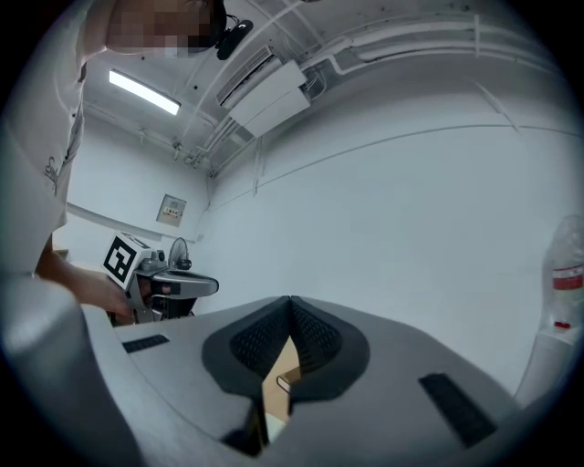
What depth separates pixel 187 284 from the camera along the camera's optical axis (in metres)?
0.170

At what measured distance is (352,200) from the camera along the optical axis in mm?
858

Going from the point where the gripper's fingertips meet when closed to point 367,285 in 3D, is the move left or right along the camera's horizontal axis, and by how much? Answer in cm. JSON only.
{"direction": "right", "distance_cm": 40.9}

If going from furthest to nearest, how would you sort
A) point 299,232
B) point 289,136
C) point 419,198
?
point 289,136 → point 299,232 → point 419,198

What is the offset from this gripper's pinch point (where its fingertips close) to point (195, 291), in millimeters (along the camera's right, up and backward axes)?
(-146, -43, -74)

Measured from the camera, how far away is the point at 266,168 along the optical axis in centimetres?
166.1

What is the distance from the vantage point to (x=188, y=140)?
1856 millimetres

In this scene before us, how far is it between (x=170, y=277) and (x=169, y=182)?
10.344 feet

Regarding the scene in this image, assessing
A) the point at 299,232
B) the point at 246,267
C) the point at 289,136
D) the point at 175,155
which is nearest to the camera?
the point at 299,232

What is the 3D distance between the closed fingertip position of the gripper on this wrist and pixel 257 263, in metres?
1.204

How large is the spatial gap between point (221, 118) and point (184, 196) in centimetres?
168.4

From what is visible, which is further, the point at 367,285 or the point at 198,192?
the point at 198,192

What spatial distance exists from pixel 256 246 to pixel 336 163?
3.373 feet

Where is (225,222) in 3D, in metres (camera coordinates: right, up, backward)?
(-0.981, 0.122, -1.895)

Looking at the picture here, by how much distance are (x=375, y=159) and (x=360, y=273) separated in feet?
2.543

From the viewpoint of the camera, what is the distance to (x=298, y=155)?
1.344 meters

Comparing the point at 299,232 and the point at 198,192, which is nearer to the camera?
the point at 299,232

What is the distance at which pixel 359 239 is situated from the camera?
30.03 inches

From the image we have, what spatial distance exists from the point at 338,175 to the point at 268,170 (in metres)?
0.962

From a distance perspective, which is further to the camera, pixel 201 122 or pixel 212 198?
pixel 212 198

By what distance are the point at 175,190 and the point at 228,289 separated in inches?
91.75

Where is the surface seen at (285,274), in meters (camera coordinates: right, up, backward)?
(-0.060, -0.332, -1.017)

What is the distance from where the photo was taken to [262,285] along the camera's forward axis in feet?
3.696

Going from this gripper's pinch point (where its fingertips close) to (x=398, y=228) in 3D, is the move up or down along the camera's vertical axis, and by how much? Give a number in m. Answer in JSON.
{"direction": "up", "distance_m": 0.064}

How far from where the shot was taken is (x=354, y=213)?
826 mm

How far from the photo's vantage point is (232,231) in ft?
5.561

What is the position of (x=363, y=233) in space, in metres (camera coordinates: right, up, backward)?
(0.415, -0.015, -0.760)
